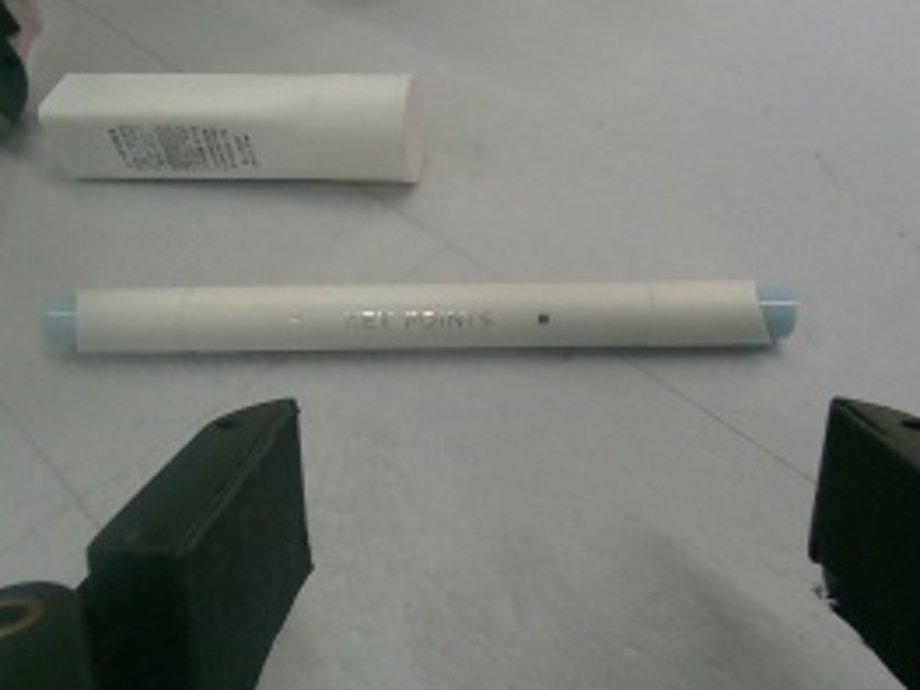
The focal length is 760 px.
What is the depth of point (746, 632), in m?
0.119
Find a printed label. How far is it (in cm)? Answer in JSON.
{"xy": [155, 148], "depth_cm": 17.9}
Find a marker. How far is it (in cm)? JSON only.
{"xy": [669, 313], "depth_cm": 14.7}
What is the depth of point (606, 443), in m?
0.141
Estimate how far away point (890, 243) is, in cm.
17.3
